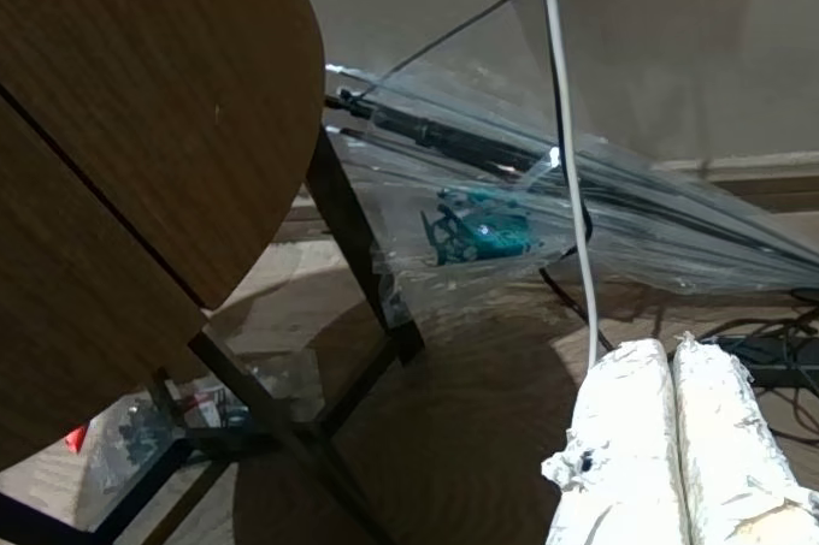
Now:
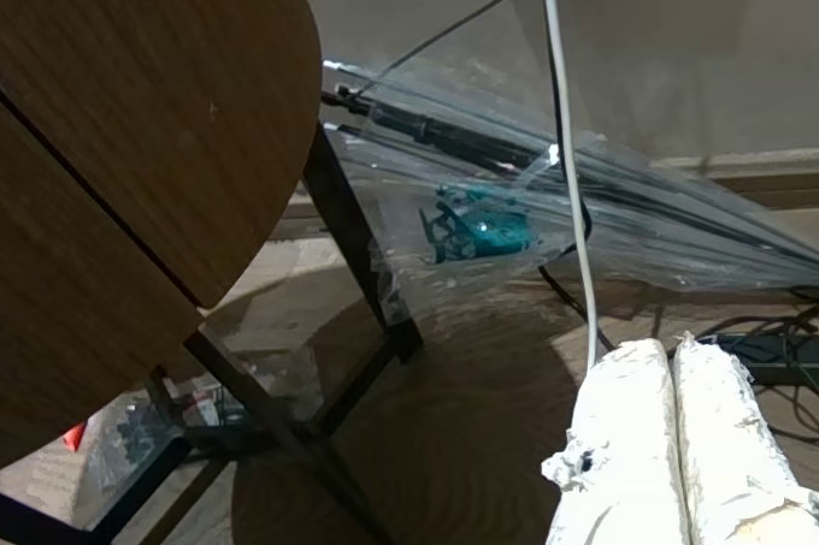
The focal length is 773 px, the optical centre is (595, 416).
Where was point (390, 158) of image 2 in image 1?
[392, 161]
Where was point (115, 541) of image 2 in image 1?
[116, 543]
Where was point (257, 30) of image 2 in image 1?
[261, 34]
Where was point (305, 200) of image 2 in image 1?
[307, 202]
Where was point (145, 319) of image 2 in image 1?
[150, 320]
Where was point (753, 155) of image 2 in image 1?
[753, 158]
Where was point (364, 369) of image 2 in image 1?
[365, 371]
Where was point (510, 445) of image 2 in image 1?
[511, 446]
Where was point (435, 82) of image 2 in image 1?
[436, 85]
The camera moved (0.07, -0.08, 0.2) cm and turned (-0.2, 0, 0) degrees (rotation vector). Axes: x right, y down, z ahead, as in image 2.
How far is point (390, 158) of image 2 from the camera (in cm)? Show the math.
Same point in image 1: (392, 161)
Lens distortion: small
Corrected for the turn = (392, 161) rotated by (0.2, 0, 0) degrees = (392, 158)
Disparity in x = 392 - 390 = 2 px, too small to triangulate
Depth by eye ≈ 70.2 cm
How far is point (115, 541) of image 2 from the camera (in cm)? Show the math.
Same point in image 1: (116, 543)
Lens distortion: small
Corrected for the turn = (116, 543) rotated by (0.2, 0, 0) degrees = (116, 540)
Disparity in x = 116 - 115 = 1 px, too small to triangulate
Depth by eye ≈ 73.7 cm
